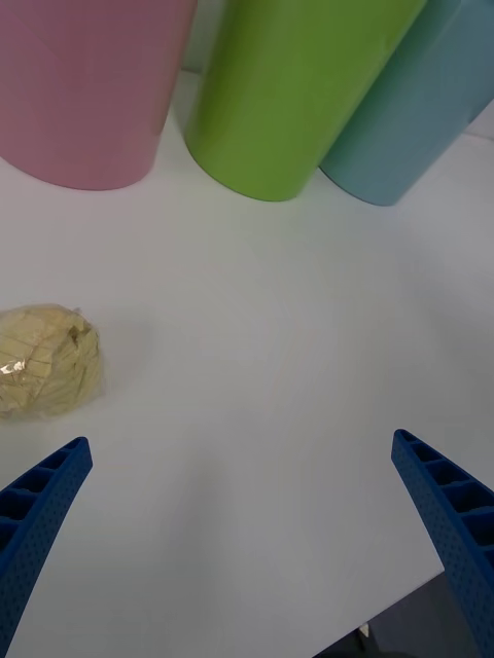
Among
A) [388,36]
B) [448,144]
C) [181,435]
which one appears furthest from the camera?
[448,144]

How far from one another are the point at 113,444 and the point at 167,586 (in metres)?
0.079

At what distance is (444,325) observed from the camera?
0.434m

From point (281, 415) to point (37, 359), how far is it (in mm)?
163

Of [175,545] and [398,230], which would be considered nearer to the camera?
[175,545]

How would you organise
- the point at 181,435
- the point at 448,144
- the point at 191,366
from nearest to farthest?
1. the point at 181,435
2. the point at 191,366
3. the point at 448,144

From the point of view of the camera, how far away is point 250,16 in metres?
0.312

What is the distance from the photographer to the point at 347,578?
245 mm

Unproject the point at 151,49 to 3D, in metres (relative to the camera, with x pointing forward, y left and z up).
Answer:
(0.270, 0.063, 0.190)

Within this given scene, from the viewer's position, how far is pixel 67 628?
0.590ft

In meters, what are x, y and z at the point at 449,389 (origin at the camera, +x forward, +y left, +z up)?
(0.379, -0.192, -0.055)

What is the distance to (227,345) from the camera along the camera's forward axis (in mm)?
305

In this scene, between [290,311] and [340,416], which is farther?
[290,311]

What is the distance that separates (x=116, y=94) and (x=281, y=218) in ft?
0.664

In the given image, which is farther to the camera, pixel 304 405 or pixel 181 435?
pixel 304 405

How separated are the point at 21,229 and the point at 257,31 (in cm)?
23.8

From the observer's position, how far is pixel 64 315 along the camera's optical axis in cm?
21.4

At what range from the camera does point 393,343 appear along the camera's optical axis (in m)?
0.383

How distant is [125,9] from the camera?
0.239m

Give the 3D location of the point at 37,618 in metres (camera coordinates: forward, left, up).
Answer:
(0.177, 0.092, -0.127)

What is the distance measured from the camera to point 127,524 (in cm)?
21.1

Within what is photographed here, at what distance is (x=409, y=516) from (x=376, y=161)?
38.3 centimetres

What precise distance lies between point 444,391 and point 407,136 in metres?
0.281
